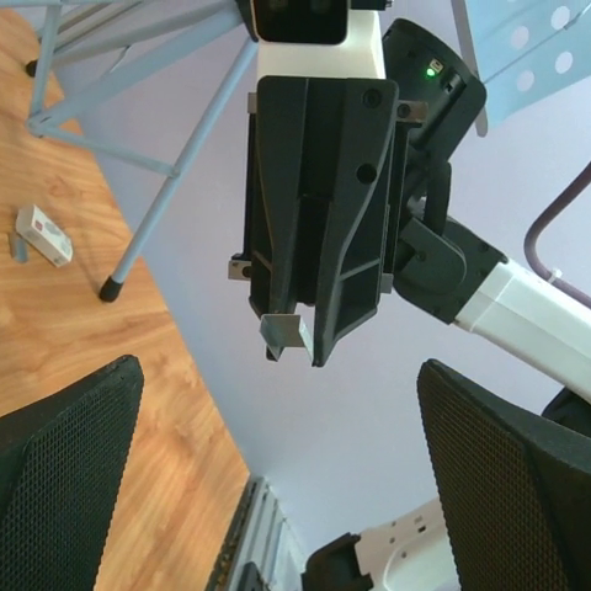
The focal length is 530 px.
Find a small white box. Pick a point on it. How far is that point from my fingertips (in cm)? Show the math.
Where the fingertips would meet: at (277, 367), depth ≈ 14.9 cm
Small white box: at (42, 234), depth ≈ 47.5 cm
Ahead = object depth − fingertip depth = 47.5 − 14.9 = 32.6 cm
Right of the fingertips ≈ -21.3 cm
Down from the fingertips ≈ -7.8 cm
Distance = √(ahead² + right² + down²) = √(32.6² + (-21.3)² + (-7.8)²) = 39.7 cm
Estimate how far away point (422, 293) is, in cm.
33.0
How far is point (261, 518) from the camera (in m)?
0.731
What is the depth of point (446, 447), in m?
0.119
